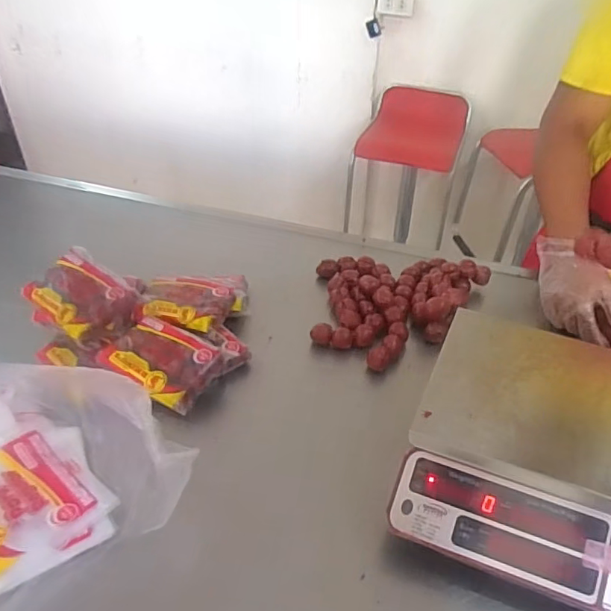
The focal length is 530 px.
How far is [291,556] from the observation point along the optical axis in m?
0.555

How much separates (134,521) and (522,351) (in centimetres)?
49.2

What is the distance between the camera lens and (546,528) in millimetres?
488

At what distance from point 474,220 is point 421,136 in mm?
423

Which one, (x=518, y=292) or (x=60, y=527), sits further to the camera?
(x=518, y=292)

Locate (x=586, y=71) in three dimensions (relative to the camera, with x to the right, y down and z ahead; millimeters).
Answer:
(499, -413, 904)

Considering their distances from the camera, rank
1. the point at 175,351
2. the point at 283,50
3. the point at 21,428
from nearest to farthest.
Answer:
the point at 21,428 → the point at 175,351 → the point at 283,50

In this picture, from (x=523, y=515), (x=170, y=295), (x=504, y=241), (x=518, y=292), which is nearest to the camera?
(x=523, y=515)

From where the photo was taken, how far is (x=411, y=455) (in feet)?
1.773

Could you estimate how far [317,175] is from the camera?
2450 mm

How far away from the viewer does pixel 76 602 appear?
0.499 m

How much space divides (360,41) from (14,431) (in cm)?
190.5

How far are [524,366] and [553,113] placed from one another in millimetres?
581

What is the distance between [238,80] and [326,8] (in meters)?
0.535

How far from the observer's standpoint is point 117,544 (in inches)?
21.27

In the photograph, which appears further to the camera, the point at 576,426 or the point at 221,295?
the point at 221,295

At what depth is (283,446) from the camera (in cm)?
69.2

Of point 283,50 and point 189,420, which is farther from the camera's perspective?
point 283,50

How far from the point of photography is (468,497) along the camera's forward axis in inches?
20.22

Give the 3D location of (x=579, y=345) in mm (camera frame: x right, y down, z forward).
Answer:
(365, 54, 667)

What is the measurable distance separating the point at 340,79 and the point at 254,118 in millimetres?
505

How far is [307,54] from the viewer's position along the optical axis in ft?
7.143

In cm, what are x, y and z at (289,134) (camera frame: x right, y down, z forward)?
(-6.5, -77.0, 244.2)
